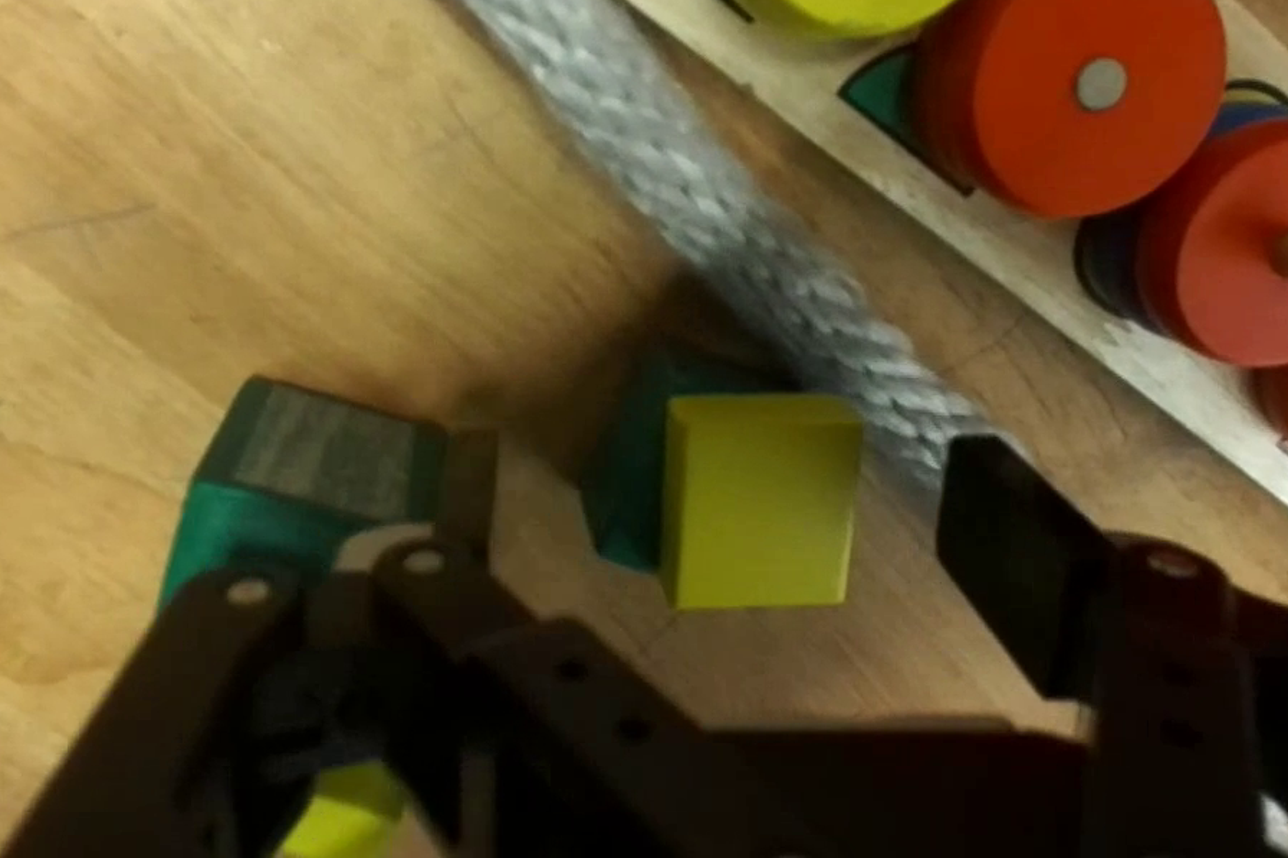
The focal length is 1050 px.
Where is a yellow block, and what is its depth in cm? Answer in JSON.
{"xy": [761, 489], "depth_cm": 15.3}
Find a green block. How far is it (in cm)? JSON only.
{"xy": [620, 482], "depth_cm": 17.0}
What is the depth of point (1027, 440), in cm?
19.4
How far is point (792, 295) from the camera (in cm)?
16.7
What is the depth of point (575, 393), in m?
0.186
